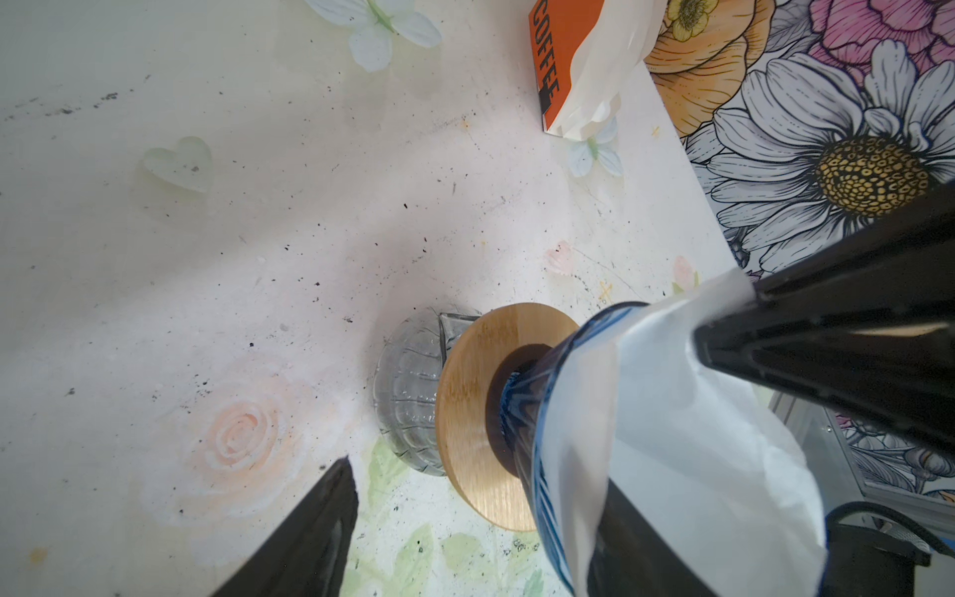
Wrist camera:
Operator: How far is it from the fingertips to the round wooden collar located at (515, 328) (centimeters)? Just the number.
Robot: 8.3
